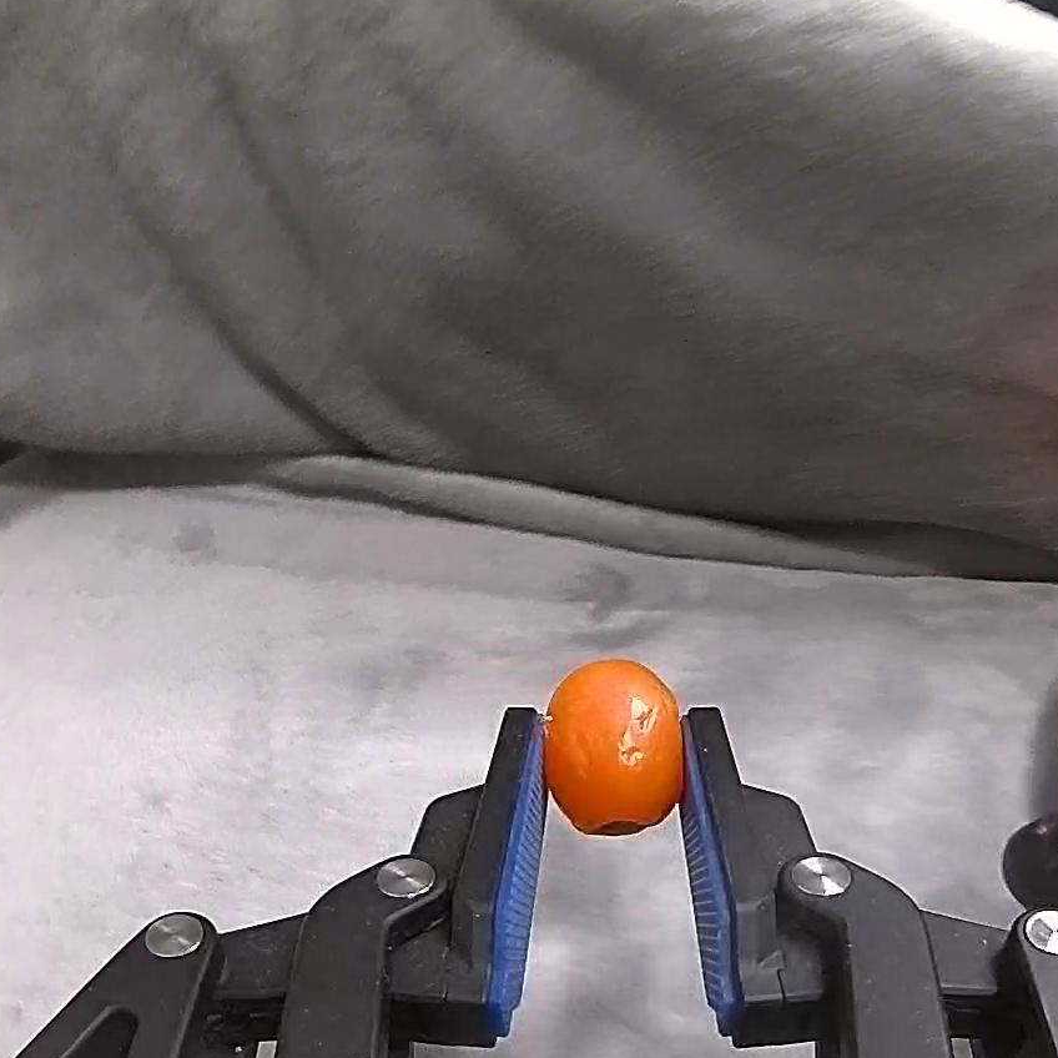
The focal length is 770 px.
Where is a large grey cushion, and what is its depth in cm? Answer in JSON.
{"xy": [82, 704], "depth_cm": 17.0}
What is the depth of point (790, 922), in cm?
7.6
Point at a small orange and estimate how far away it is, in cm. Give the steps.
Position in the image: (610, 720)
Edge pixels: (613, 660), (613, 834)
Size in the image = 834 − 660 = 174 px
Real size ≈ 2.7 cm
Distance = focal length × real size / size in the image = 770 × 2.7 / 174 = 11.9 cm
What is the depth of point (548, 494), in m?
0.262
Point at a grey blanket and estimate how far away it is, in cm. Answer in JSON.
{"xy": [416, 169], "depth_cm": 17.7}
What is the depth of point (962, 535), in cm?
28.4
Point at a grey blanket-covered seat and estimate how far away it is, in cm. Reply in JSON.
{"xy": [394, 298], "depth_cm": 20.5}
